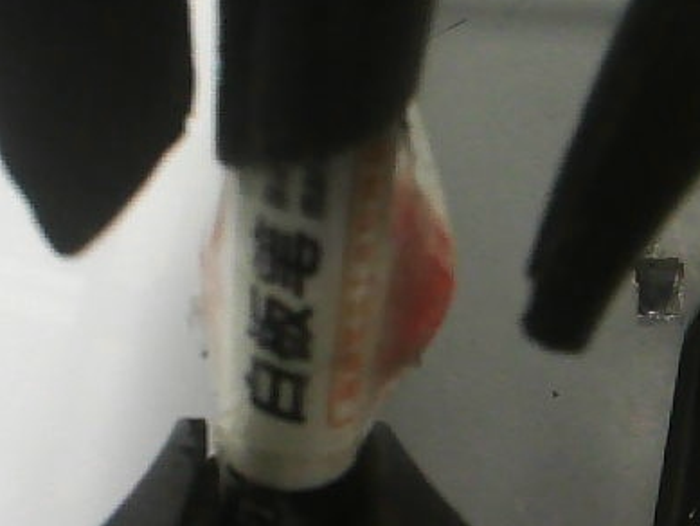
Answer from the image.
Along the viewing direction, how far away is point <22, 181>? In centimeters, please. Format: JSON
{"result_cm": 8.6}

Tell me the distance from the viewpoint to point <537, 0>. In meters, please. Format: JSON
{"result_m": 1.245}

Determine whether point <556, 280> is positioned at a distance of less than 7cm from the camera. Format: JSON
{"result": false}

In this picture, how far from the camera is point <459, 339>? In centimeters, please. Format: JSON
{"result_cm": 110.3}

